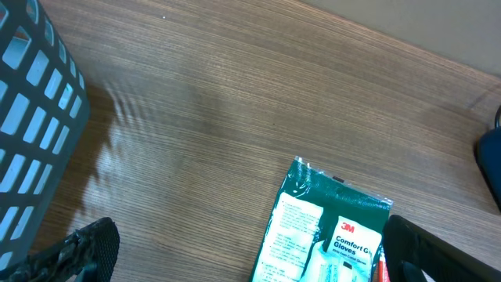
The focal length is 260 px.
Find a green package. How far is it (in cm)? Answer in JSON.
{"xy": [321, 245], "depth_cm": 28.1}
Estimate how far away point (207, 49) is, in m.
0.344
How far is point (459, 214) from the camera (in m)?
0.338
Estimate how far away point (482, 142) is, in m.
0.356
